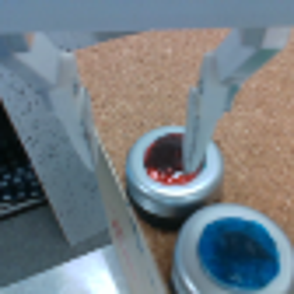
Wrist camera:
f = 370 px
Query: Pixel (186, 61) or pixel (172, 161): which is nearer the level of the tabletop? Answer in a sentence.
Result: Pixel (186, 61) is lower.
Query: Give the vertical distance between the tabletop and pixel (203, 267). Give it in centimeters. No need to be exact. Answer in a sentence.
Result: Its height is 4 centimeters.
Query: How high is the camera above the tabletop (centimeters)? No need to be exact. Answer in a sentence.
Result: It's 23 centimeters up.
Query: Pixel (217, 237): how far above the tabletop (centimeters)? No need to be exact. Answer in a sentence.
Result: It's 4 centimeters up.
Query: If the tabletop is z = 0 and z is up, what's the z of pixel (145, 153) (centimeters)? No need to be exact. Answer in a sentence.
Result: It's 4 centimeters up.
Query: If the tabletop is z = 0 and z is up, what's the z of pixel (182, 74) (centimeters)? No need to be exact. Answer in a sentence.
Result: It's 0 centimeters up.
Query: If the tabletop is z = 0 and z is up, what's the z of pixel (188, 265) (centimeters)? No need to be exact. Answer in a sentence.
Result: Its height is 4 centimeters.
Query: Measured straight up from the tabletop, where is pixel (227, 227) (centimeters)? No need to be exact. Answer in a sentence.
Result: Its height is 4 centimeters.
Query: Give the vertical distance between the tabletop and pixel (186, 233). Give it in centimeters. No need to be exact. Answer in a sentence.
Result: It's 4 centimeters up.
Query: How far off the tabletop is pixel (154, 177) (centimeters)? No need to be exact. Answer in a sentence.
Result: It's 4 centimeters up.
